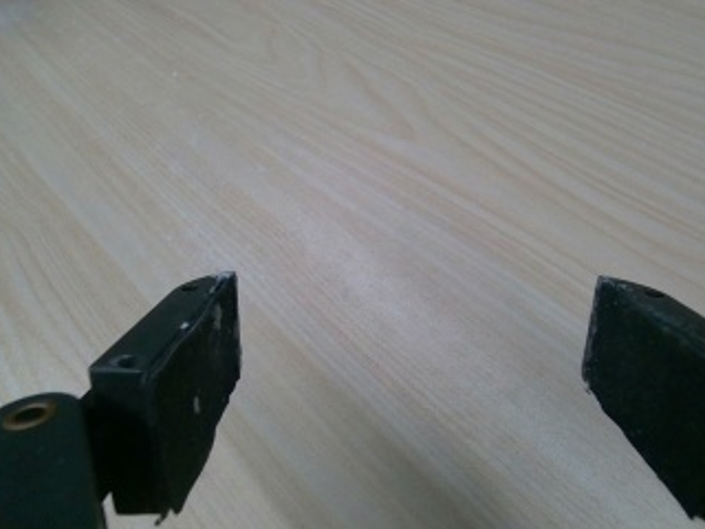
**Check if the point at (324, 62) is closer to camera than the point at (571, 391).**
No.

**The point at (571, 391) to the point at (183, 380), how far (inches)? Number only.**
5.0

**how far away is the point at (241, 439) from the camera in this shot
Report lengths in inches. Number only.**
6.0

